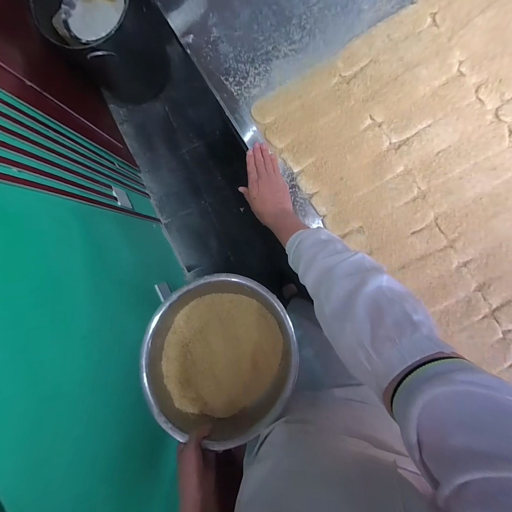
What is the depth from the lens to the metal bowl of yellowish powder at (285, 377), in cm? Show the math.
Opposite edges: (218, 273), (218, 451)
Real span parallel to the image plane ≈ 40.5 cm
Span in pixels = 451 − 273 = 178 px
Focal length ≈ 250 px
Depth = focal length × real span / span in pixels = 250 × 40.5 / 178 = 56.9 cm
